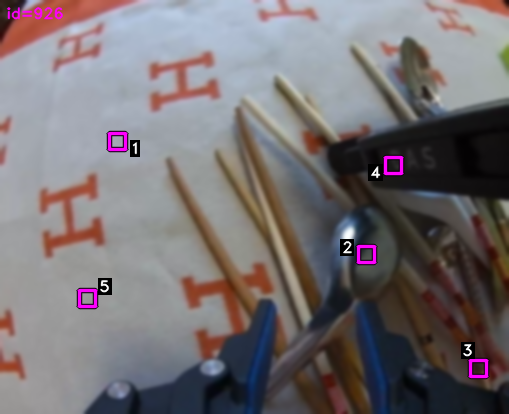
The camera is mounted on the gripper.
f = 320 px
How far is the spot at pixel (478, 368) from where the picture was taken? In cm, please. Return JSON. {"value_cm": 14.1}
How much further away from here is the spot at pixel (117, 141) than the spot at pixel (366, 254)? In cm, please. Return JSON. {"value_cm": 5.1}
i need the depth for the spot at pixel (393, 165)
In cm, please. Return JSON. {"value_cm": 11.2}
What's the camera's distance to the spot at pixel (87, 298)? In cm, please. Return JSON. {"value_cm": 15.7}
